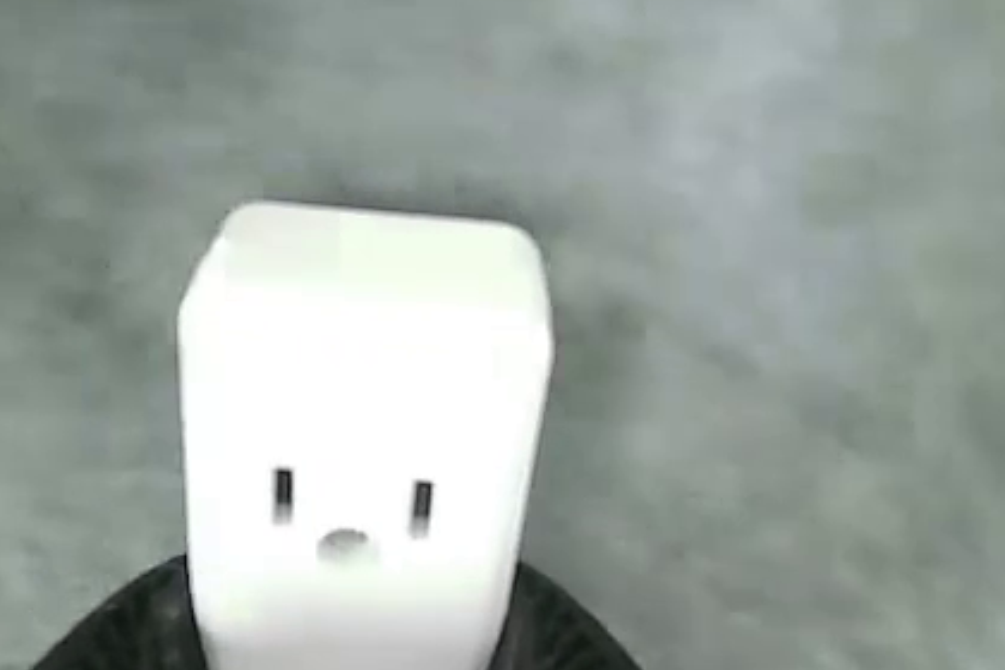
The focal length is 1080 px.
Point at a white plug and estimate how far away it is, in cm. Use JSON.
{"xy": [369, 350], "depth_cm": 9.0}
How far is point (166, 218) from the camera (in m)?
0.11
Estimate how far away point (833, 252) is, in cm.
11.0
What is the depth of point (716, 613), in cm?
12.8
